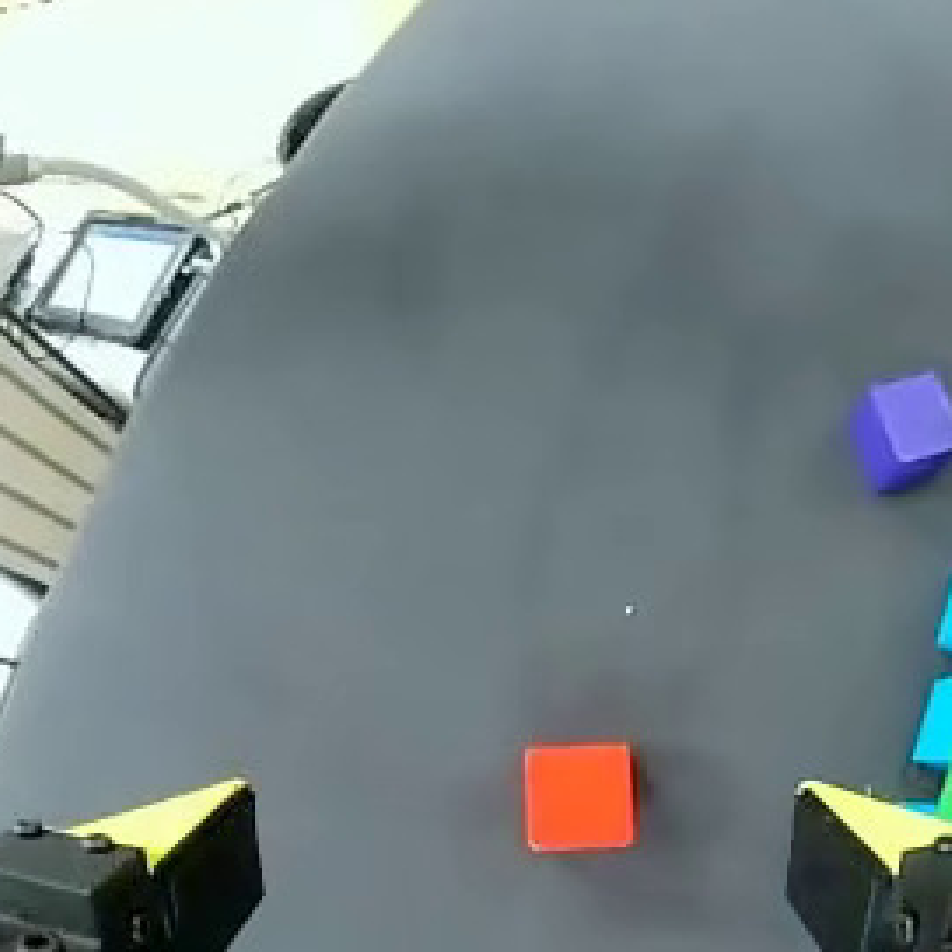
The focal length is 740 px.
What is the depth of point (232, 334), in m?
0.29
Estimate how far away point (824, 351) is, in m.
0.27
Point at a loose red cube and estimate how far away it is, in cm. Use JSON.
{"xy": [582, 796], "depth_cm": 20.0}
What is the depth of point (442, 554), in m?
0.26
